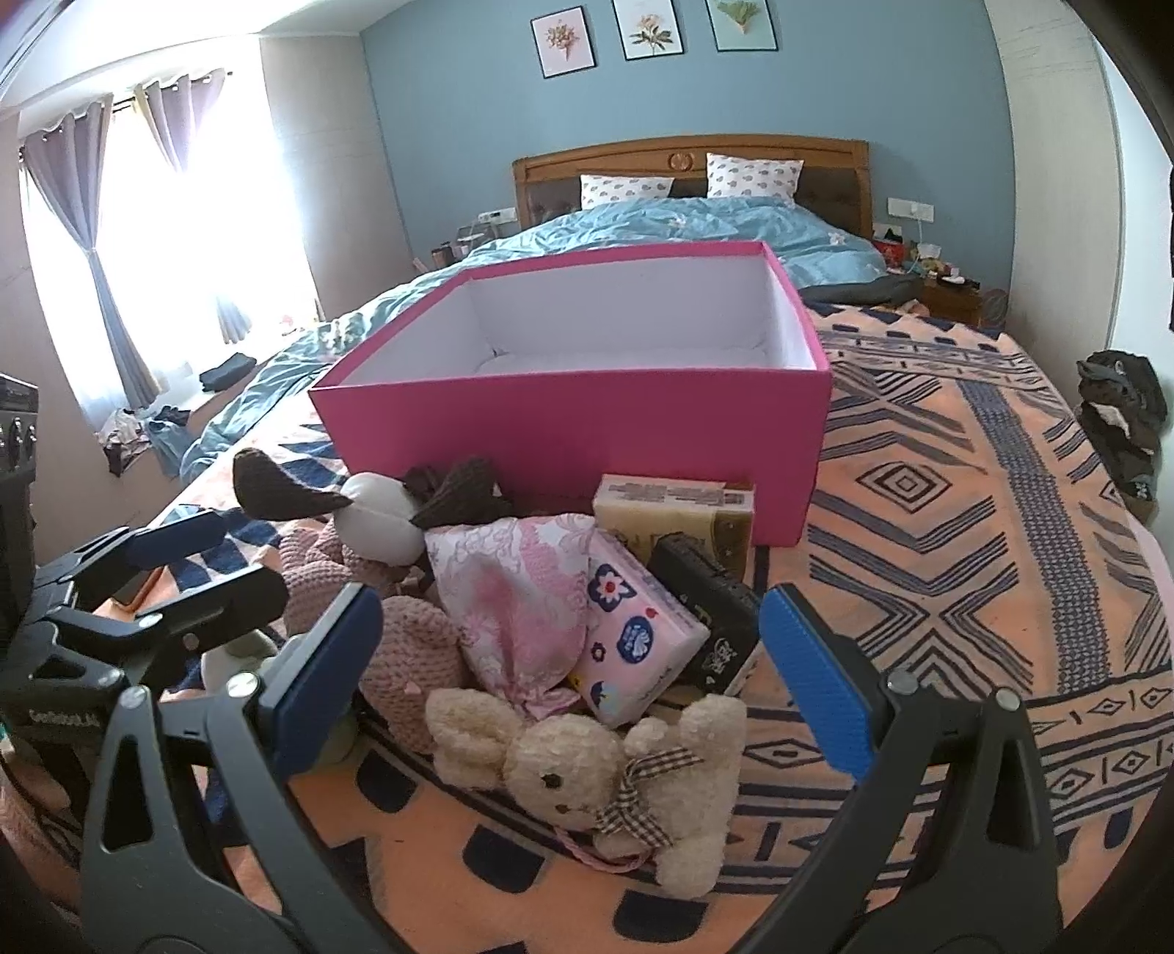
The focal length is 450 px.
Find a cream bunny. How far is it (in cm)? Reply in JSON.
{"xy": [587, 778], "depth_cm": 11.5}
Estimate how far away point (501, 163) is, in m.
2.093
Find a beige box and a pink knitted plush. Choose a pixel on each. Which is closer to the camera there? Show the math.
Beige box: at (674, 507), depth ≈ 19.1 cm
Pink knitted plush: at (400, 660), depth ≈ 15.0 cm
Compare the depths: 15.0 < 19.1
Closer: pink knitted plush
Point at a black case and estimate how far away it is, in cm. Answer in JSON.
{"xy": [712, 610], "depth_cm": 16.0}
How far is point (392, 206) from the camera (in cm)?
244.1
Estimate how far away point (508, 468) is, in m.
0.234
